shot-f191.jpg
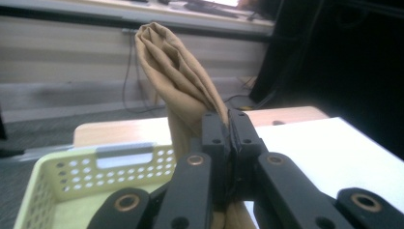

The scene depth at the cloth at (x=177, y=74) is 0.13 m.
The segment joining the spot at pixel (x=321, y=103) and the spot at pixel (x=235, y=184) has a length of 1.54 m.
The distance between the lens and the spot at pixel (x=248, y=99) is 2.11 m.
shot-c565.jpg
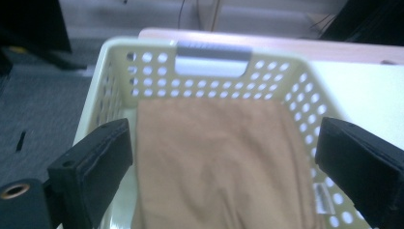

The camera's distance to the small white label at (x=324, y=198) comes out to 0.19 m.
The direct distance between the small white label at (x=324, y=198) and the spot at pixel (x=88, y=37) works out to 1.47 m.
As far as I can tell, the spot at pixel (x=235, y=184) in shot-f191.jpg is 0.08 m from the camera.
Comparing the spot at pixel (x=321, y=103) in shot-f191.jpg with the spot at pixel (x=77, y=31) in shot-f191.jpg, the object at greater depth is the spot at pixel (x=321, y=103) in shot-f191.jpg.
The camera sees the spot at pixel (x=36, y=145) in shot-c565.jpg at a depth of 0.87 m.
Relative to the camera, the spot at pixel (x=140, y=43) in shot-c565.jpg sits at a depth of 0.20 m.
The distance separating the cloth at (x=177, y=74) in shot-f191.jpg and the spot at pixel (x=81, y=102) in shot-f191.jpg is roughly 1.62 m.
